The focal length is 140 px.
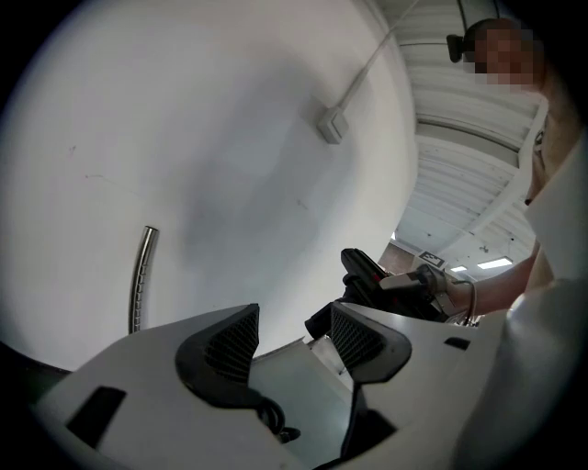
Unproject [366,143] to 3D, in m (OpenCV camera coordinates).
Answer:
(0.330, -0.421, 0.523)

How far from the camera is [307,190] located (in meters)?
0.434

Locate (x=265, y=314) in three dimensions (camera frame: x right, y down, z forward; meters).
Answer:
(-0.134, 0.368, 0.588)

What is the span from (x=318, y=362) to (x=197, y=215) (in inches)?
62.39

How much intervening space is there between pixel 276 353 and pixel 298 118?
4.669 ft

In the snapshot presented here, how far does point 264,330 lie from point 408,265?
5765mm

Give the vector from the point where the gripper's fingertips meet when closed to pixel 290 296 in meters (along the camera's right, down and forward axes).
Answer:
(-0.023, 0.253, 0.546)

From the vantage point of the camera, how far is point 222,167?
261mm

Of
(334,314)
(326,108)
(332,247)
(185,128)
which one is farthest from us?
(332,247)

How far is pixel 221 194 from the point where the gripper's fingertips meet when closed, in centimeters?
28.3

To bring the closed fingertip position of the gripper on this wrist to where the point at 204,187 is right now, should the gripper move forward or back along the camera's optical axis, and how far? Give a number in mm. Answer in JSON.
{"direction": "forward", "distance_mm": 145}

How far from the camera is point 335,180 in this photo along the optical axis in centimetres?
49.7

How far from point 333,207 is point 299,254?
0.237 metres

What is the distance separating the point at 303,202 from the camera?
0.446 meters

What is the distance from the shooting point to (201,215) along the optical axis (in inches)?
10.81

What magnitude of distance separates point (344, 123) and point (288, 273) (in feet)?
1.880

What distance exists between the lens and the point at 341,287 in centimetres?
112.5

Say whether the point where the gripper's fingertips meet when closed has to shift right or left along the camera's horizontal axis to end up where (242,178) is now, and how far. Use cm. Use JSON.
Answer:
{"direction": "left", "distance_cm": 12.8}

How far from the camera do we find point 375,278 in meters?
0.246

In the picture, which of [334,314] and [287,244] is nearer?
[334,314]

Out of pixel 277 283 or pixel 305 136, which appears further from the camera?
pixel 277 283

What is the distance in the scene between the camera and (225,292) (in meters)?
0.402

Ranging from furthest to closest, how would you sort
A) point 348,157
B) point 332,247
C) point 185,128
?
point 332,247 > point 348,157 > point 185,128

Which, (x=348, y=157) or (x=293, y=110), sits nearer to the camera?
(x=293, y=110)

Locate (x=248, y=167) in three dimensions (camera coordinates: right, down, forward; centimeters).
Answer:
(-10.5, -15.9, 29.5)

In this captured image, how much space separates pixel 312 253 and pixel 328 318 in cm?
41.9

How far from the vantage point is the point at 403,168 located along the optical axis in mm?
1028
